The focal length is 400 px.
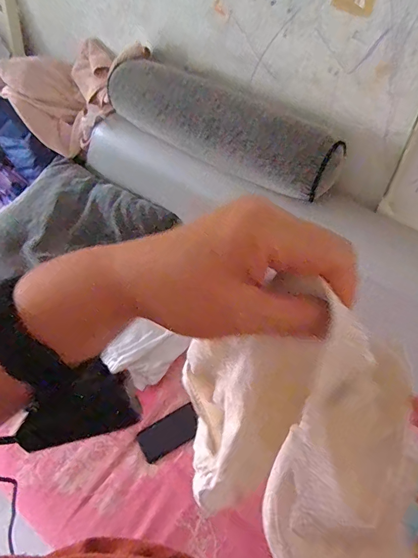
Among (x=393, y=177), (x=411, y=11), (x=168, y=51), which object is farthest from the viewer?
(x=168, y=51)

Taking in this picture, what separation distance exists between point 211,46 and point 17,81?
61.1cm

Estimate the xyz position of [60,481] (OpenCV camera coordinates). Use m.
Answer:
(-0.314, 0.429, 0.840)

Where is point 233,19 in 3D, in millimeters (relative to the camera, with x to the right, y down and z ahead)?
(53, -560, 857)

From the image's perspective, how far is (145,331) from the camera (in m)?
0.993

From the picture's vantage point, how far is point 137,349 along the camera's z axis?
0.950 meters

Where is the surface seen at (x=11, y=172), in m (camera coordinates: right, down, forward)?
(-0.642, -0.347, 1.288)

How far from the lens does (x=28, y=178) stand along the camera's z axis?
4.134ft

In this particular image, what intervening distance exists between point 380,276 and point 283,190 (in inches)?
12.76

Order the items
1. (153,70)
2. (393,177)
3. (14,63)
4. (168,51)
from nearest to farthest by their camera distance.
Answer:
(393,177) < (153,70) < (168,51) < (14,63)

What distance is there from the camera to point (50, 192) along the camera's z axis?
3.772 ft

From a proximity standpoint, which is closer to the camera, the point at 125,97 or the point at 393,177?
the point at 393,177

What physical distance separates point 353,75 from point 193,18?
1.328 ft

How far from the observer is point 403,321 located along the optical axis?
3.117 ft

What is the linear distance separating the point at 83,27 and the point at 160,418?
115.9 centimetres

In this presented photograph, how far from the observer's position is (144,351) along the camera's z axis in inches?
37.16

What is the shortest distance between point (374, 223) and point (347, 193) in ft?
0.320

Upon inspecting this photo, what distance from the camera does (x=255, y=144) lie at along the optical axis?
2.746 feet

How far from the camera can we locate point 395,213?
0.876m

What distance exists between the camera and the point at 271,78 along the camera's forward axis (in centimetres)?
88.1

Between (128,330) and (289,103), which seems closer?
(289,103)

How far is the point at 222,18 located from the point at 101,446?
0.977 metres

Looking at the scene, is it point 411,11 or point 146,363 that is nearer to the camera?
point 411,11
